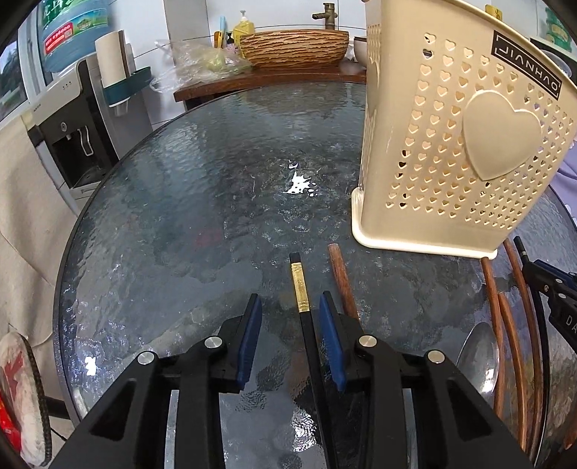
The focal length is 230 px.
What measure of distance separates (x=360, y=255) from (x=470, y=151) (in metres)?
0.10

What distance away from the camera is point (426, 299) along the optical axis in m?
0.12

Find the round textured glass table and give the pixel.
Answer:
(202, 220)

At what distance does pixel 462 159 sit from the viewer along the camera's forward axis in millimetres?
86

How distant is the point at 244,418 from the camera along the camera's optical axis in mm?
89

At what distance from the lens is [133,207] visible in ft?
0.66

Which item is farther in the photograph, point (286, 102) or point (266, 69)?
point (266, 69)

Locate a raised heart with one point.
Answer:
[500, 136]

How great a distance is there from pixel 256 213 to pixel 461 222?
15.2 centimetres

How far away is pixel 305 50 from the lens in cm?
52.7

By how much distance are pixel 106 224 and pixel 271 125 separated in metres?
0.24

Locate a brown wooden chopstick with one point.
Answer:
(339, 272)

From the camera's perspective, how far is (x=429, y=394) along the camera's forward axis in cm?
4.9

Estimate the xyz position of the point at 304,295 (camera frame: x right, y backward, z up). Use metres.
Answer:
(0.009, -0.129, -0.035)

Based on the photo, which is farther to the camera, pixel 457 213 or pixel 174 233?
pixel 174 233

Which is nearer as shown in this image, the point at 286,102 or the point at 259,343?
the point at 259,343

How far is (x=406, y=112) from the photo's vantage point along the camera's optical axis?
0.08 meters

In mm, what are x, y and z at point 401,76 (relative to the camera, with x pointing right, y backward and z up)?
(44, -67, 63)

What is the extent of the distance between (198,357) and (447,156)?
0.14 m

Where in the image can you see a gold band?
(300, 287)

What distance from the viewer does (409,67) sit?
6.2 centimetres
